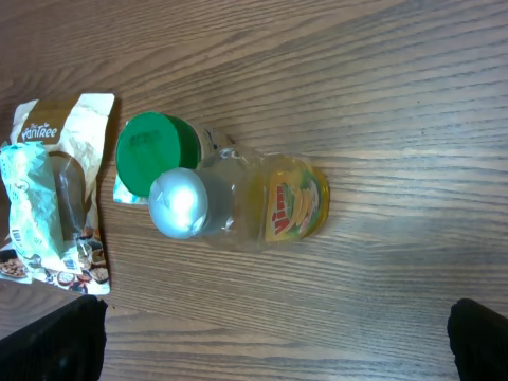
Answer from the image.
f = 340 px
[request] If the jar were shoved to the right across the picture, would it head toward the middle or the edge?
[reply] The middle
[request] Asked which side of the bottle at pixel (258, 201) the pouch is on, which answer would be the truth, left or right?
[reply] Left
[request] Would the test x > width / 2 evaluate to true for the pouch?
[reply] No
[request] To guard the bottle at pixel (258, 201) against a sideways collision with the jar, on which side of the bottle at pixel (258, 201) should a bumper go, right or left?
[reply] Left
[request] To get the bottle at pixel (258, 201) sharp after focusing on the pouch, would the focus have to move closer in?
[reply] Yes
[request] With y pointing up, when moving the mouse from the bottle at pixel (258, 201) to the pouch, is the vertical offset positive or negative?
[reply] Positive
